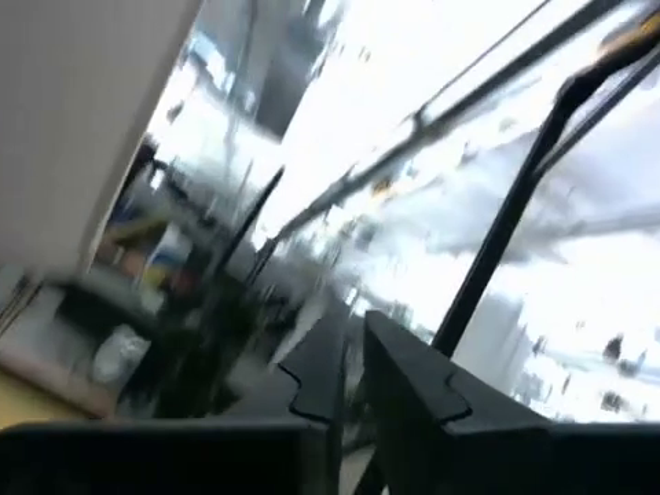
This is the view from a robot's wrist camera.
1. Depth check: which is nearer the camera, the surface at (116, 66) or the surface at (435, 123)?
The surface at (116, 66)
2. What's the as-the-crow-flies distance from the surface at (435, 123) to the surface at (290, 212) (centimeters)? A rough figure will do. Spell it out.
Two hundred thirty-one centimetres
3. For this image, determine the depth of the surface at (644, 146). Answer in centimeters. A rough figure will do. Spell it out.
Two hundred forty-eight centimetres
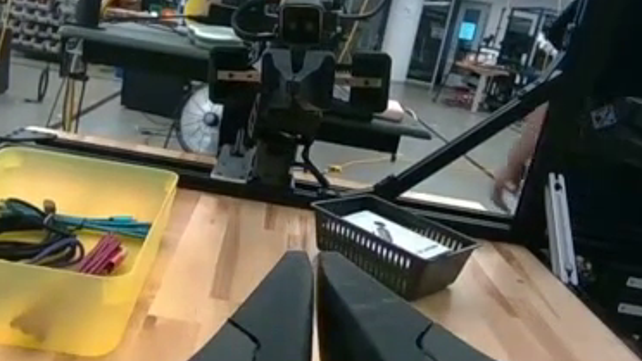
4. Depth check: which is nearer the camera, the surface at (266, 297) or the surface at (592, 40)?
The surface at (266, 297)
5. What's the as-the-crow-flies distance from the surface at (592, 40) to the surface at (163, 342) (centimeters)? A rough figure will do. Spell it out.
Sixty-three centimetres
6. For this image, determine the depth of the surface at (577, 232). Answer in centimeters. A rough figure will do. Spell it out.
Eighty-three centimetres
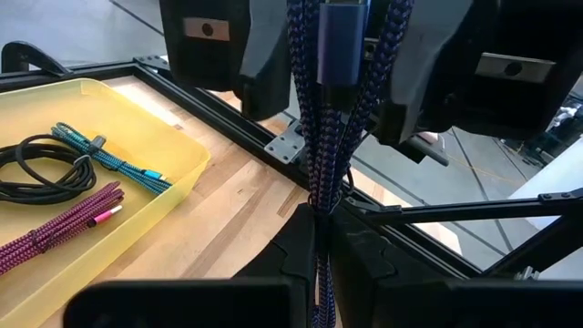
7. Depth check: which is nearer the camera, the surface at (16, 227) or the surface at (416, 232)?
The surface at (16, 227)
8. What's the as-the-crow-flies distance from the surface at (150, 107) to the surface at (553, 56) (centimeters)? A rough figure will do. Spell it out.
Fifty-one centimetres
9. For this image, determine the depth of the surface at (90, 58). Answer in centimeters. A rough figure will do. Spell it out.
Two hundred four centimetres
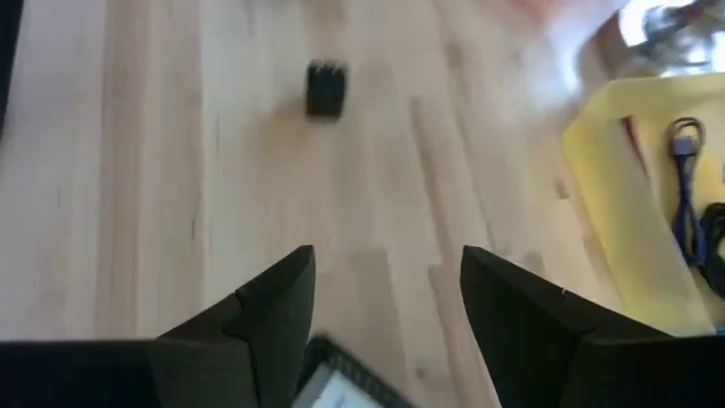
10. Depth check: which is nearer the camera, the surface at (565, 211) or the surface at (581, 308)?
The surface at (581, 308)
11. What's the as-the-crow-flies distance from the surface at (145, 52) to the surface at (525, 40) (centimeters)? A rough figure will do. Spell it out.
Thirty-seven centimetres
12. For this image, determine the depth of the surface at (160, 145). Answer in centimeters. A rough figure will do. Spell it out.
Twenty-nine centimetres
